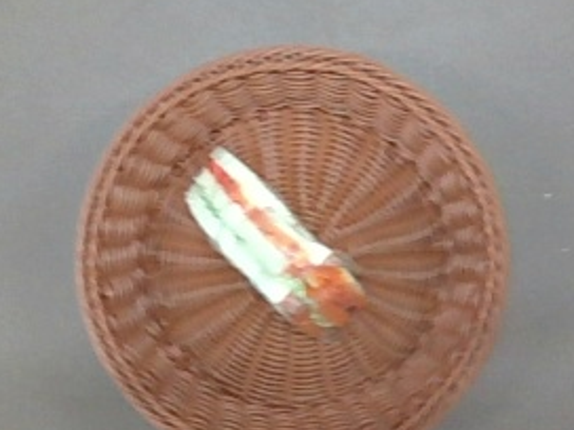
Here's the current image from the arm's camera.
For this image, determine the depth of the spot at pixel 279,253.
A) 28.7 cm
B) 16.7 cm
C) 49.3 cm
C
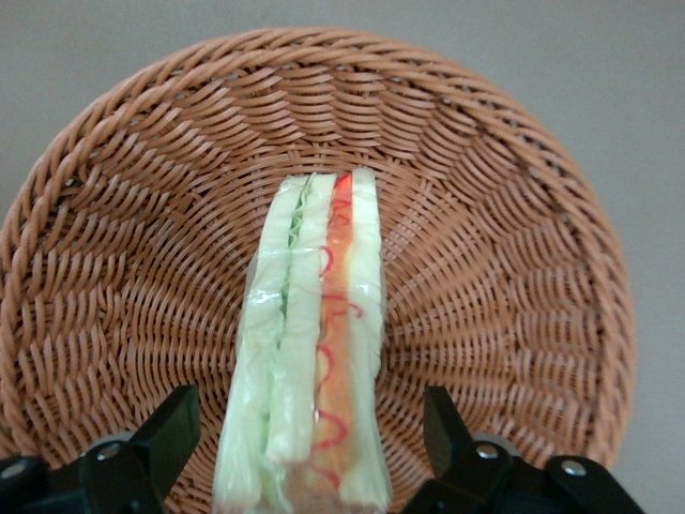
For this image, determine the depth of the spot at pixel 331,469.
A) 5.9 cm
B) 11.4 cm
B
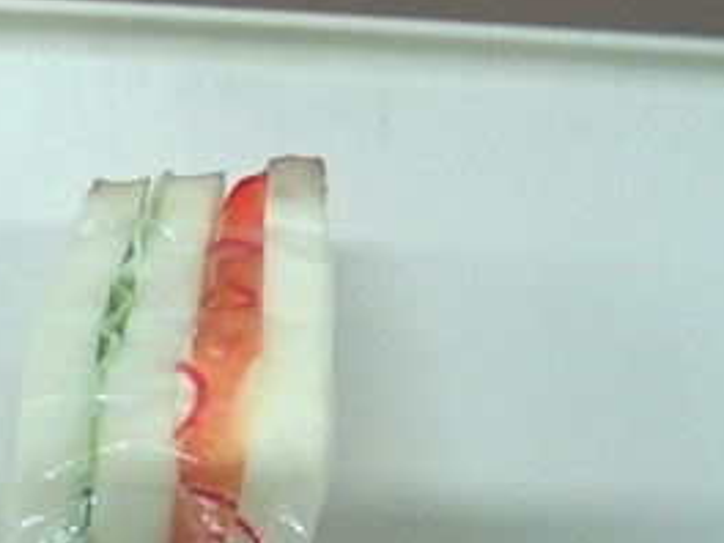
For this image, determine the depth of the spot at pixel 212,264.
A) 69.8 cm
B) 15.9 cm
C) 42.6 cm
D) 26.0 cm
B
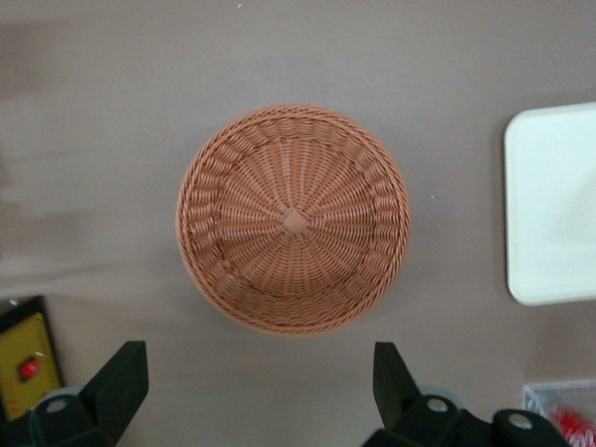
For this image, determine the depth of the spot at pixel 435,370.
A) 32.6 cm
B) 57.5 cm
B
